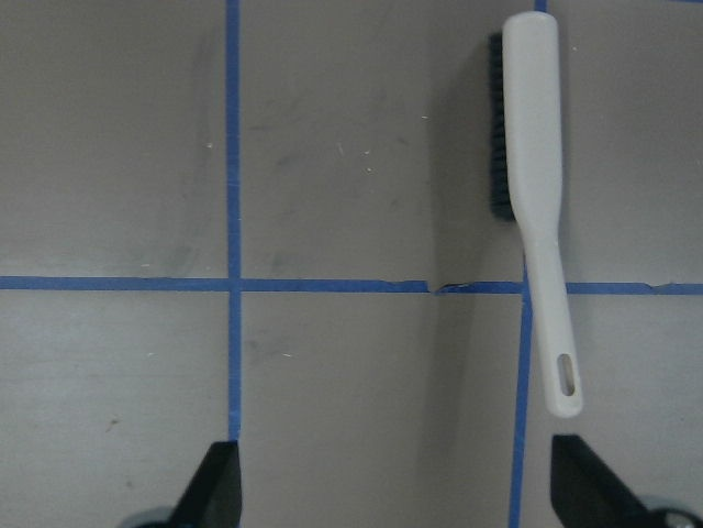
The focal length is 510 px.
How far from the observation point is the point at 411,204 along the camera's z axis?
404 mm

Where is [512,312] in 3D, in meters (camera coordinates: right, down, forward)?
(0.132, 0.039, 0.423)

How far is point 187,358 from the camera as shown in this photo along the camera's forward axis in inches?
15.73

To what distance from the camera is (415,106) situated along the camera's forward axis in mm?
396

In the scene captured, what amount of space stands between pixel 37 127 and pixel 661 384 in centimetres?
54.4

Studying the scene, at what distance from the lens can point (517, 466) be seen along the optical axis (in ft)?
1.439

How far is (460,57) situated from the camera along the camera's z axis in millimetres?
395

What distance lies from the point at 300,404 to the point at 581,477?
0.309 m

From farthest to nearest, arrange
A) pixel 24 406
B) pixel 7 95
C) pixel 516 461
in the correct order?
pixel 516 461
pixel 24 406
pixel 7 95

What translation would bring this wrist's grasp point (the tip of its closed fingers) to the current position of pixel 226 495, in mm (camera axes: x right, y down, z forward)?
(-45, 1, -30)

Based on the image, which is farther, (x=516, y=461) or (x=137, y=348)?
(x=516, y=461)

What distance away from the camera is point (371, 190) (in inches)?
15.73

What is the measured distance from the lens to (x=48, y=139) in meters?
0.372

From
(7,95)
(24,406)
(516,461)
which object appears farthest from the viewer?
(516,461)

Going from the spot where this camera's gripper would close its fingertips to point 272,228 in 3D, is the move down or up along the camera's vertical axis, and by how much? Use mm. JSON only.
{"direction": "up", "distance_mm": 87}

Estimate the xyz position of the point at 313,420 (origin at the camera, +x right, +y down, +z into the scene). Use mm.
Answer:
(-32, 126, 415)

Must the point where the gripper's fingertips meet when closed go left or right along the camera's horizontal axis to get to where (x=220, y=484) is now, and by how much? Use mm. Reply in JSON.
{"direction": "left", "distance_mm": 44}

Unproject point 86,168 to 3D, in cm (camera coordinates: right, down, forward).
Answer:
(-19.7, -7.2, 37.7)

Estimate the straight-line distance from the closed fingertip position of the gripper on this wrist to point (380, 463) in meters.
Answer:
0.286

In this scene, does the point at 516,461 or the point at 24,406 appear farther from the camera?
the point at 516,461

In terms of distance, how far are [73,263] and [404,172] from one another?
0.860 feet

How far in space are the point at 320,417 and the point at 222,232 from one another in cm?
16.8

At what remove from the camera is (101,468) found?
0.403 meters

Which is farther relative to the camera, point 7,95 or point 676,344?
point 676,344

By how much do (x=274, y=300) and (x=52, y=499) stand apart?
0.776 feet

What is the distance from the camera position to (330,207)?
39.8 centimetres

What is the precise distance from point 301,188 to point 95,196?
0.503 ft
